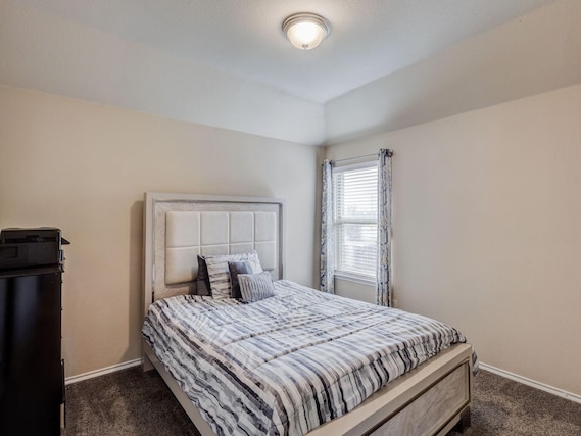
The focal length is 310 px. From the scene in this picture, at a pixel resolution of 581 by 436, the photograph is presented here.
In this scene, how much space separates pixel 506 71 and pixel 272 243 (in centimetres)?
281

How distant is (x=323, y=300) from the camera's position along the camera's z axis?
2.86m

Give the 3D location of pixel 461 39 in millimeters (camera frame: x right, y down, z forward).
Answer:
(1304, -1365, 2336)

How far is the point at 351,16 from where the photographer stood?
2.12m

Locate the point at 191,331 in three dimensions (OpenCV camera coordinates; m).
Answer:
(-0.68, 0.78, 2.16)

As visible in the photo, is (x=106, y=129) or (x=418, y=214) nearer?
(x=106, y=129)

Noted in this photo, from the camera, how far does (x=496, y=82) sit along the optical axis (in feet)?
8.36

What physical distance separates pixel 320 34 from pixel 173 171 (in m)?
1.92

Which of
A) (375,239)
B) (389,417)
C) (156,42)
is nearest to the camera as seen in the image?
(389,417)

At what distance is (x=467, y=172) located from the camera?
297 cm

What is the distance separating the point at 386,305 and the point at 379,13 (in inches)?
111

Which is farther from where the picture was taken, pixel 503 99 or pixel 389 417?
pixel 503 99

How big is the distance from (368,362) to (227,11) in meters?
2.35

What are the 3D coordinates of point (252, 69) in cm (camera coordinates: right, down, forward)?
(-35, -137, 288)

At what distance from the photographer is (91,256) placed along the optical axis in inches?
109

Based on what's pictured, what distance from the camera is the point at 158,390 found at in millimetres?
2540

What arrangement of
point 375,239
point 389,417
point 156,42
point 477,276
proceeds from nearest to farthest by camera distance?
point 389,417 < point 156,42 < point 477,276 < point 375,239

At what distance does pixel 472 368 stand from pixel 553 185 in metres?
1.59

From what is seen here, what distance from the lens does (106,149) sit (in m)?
2.86

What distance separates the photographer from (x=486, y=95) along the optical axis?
8.83ft

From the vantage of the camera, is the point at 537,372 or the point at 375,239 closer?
the point at 537,372

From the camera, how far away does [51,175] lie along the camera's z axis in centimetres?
261

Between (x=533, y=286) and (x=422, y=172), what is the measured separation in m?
1.45
